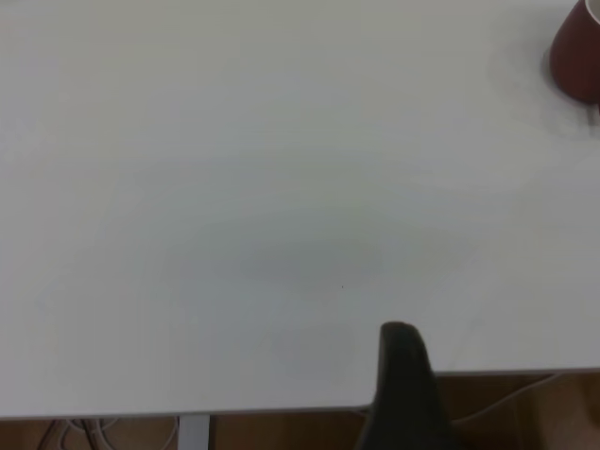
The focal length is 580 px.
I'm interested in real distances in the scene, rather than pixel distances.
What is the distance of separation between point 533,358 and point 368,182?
0.201m

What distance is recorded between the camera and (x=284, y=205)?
51.7 centimetres

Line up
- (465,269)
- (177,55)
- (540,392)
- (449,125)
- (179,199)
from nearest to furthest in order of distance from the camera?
(465,269) < (179,199) < (449,125) < (177,55) < (540,392)

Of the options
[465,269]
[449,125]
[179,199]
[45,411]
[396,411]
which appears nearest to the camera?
[396,411]

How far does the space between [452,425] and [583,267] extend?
0.718 metres

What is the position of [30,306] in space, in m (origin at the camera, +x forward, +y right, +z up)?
(0.477, -0.219, -0.067)

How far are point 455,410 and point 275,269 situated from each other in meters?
0.777

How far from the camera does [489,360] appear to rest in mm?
454

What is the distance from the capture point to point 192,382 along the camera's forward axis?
44.9cm

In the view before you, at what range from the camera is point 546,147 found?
0.541 metres

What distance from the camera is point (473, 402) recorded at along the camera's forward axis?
1.126 meters

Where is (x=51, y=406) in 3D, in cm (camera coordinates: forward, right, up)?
(44.2, -18.7, -13.7)

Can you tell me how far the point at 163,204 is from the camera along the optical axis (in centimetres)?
51.8

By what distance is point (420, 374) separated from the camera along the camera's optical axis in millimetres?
102

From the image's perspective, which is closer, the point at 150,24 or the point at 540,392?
the point at 150,24

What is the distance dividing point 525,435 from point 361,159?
82.0cm

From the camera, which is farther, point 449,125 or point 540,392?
point 540,392

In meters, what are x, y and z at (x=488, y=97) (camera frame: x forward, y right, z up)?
(0.568, 0.184, 0.124)

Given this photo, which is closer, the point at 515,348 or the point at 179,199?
the point at 515,348

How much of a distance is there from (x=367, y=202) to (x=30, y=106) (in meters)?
0.337

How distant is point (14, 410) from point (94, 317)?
0.087 meters

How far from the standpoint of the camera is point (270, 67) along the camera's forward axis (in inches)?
23.11

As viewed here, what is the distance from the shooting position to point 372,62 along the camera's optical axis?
589 millimetres
